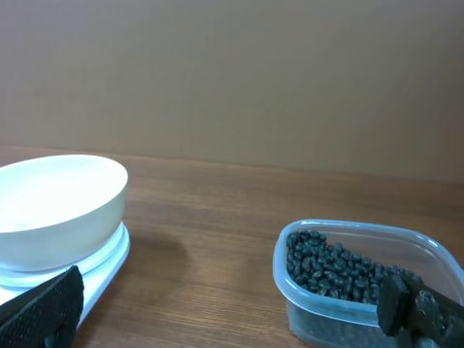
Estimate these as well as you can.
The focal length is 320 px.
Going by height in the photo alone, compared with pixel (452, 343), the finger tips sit higher.
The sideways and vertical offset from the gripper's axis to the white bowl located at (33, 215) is 25 cm left and 13 cm down.
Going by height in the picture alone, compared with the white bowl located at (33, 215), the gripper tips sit lower.
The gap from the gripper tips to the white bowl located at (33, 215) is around 38 cm.
